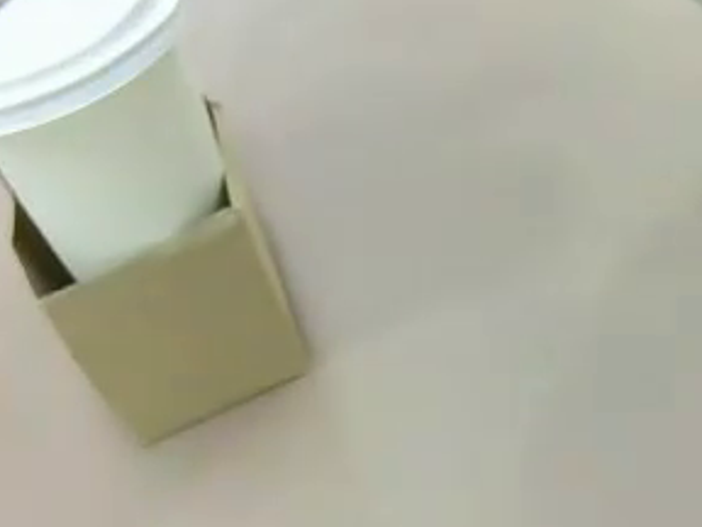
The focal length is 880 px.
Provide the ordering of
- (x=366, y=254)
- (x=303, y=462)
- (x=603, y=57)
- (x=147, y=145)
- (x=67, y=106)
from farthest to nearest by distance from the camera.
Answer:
(x=603, y=57) → (x=366, y=254) → (x=303, y=462) → (x=147, y=145) → (x=67, y=106)

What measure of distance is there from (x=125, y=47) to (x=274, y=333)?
136 mm

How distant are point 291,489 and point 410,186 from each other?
17.7cm

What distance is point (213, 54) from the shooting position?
0.602 meters

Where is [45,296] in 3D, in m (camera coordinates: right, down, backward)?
(-0.110, 0.010, -0.307)

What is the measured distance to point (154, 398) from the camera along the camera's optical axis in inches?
13.81

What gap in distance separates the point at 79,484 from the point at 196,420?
0.191 feet

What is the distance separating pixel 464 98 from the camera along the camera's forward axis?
0.491 metres

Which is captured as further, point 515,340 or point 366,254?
point 366,254

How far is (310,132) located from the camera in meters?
0.502

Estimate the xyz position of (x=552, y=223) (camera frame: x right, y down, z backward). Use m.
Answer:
(0.092, -0.019, -0.404)

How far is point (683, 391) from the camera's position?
321mm

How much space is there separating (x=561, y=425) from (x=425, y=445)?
5.3cm

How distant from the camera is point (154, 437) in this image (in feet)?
1.191

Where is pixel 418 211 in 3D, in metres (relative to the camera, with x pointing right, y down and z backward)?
(0.032, -0.026, -0.431)

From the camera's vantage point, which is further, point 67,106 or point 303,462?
point 303,462

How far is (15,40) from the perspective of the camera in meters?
0.275

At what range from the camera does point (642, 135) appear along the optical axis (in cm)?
43.6

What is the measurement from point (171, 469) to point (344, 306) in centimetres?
10.6

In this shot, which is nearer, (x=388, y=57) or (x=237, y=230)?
(x=237, y=230)

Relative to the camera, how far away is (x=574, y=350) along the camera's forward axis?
34.8 cm

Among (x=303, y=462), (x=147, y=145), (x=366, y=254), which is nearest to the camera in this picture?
(x=147, y=145)

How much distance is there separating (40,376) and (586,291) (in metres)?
0.259
